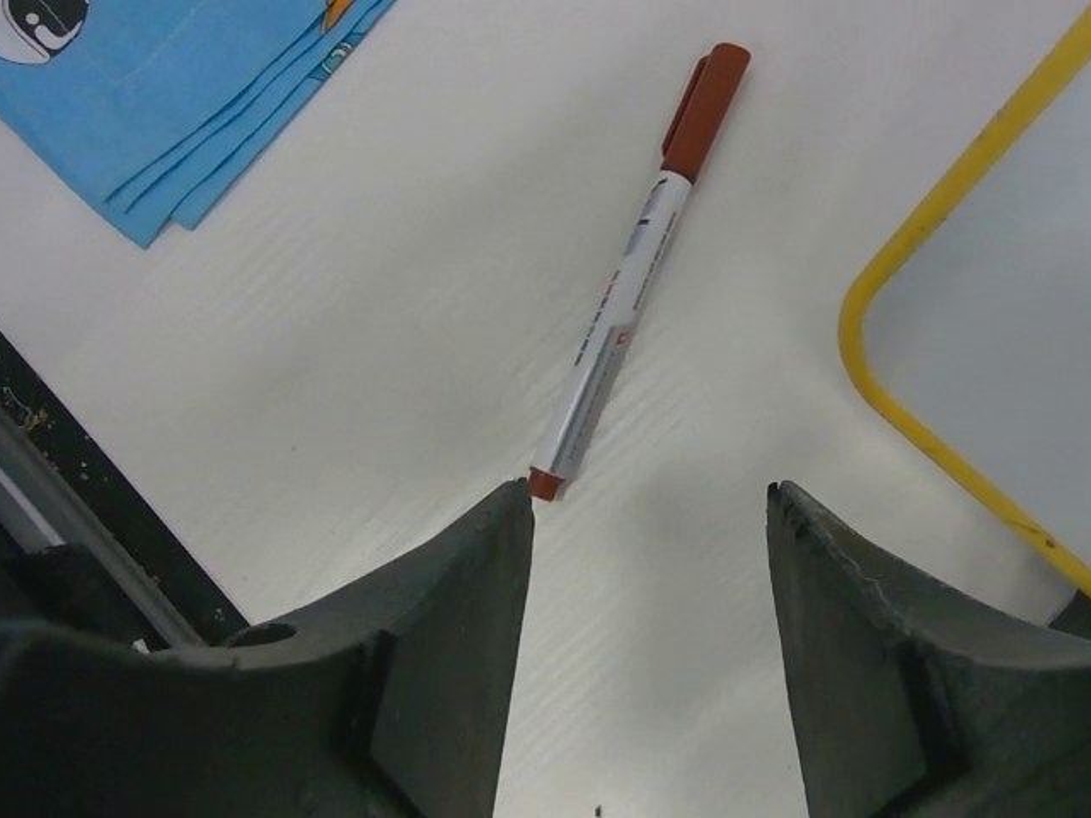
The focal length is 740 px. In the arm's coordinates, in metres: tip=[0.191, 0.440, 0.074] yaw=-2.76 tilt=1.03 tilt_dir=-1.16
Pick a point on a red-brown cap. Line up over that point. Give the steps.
Red-brown cap: at (716, 75)
Going straight down, the gripper lands at: (661, 499)
Gap right in the picture ≈ 0.017 m
Gap up in the picture ≈ 0.121 m
Picture right, in the arm's axes = (cos(yaw), sin(yaw)) = (cos(-2.76), sin(-2.76)) = (-0.928, -0.372)
Picture up, in the arm's axes = (-sin(yaw), cos(yaw)) = (0.372, -0.928)
Move = gap right * picture right + gap up * picture up = 0.017 * (-0.928, -0.372) + 0.121 * (0.372, -0.928) = (0.029, -0.119) m
Goal = tip + move = (0.191, 0.440) + (0.029, -0.119) = (0.220, 0.321) m
Length of the move = sqrt(0.029^2 + (-0.119)^2) = 0.122 m
Already lined up (within 0.02 m)? 0.122 >= 0.02, so no
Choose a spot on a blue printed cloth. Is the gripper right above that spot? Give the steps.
Blue printed cloth: at (150, 92)
Going straight down, the gripper lands at: (661, 499)
Gap right in the picture ≈ -0.157 m
Gap up in the picture ≈ 0.125 m
Picture right, in the arm's axes = (cos(yaw), sin(yaw)) = (cos(-2.76), sin(-2.76)) = (-0.928, -0.372)
Picture up, in the arm's axes = (-sin(yaw), cos(yaw)) = (0.372, -0.928)
Move = gap right * picture right + gap up * picture up = -0.157 * (-0.928, -0.372) + 0.125 * (0.372, -0.928) = (0.192, -0.058) m
Goal = tip + move = (0.191, 0.440) + (0.192, -0.058) = (0.383, 0.382) m
Length of the move = sqrt(0.192^2 + (-0.058)^2) = 0.201 m
Lined up (within 0.02 m)? 0.201 >= 0.02, so no
